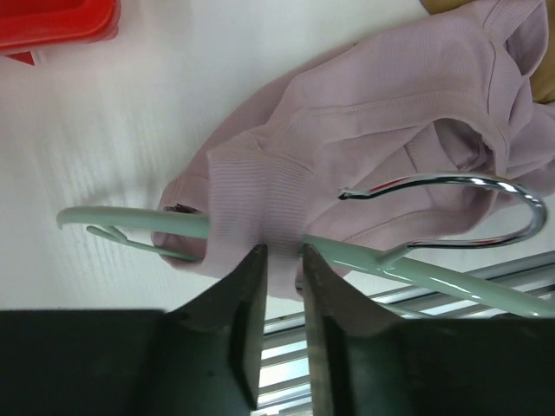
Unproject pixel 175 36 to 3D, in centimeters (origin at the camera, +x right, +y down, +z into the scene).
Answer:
(-7.8, -12.6, 24.7)

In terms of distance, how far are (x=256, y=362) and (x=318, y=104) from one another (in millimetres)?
192

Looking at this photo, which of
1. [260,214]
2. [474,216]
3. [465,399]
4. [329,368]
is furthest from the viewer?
[474,216]

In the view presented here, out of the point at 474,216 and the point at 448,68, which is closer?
the point at 448,68

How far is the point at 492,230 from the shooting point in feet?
1.108

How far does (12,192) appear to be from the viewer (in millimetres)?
249

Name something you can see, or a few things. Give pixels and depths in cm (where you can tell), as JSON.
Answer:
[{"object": "ribbed strap", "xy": [256, 199], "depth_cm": 15.5}, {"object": "mint-green hanger", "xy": [114, 217]}, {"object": "silver hook", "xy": [494, 184]}]

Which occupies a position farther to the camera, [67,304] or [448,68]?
[67,304]

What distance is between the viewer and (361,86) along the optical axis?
25.6 centimetres

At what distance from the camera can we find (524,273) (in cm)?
35.7

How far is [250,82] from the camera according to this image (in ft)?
0.866

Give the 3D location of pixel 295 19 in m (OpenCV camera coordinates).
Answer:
(0.010, -0.146, 0.260)

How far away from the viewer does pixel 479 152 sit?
0.858 ft

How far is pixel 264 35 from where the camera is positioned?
25.8 centimetres

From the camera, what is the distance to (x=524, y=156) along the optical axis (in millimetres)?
279

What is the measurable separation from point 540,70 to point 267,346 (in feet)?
1.110

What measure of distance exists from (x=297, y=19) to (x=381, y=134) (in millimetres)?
110

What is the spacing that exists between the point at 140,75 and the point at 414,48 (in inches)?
8.08
